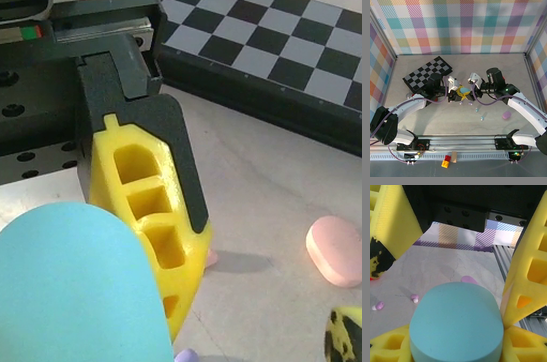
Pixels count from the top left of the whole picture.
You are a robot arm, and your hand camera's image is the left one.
How far should I advance the hand so its fingertips are level with the chessboard at <317, 52> (centimeters)?
40.2 cm
how far do I still have to push forward to be even with the pink case at <340, 249>
I need it in centimeters.
21.3 cm
The chessboard at <317, 52>: left or right of the hand?
Right
